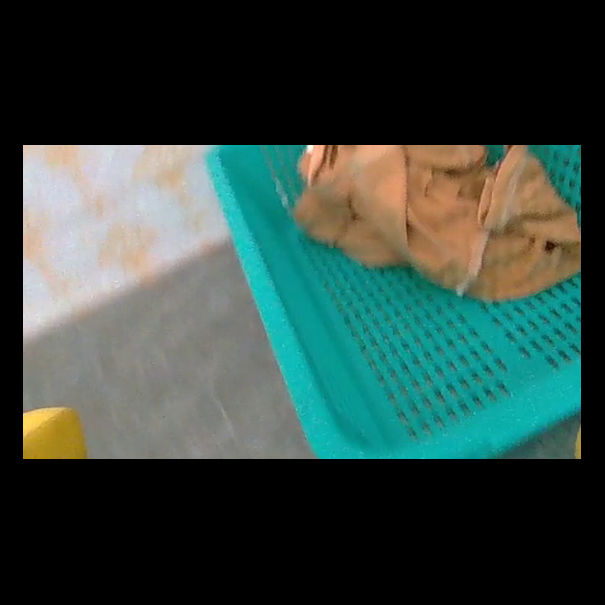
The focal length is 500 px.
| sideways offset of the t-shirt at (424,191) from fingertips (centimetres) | 7.1 to the right |
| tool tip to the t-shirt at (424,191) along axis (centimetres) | 28.5 |
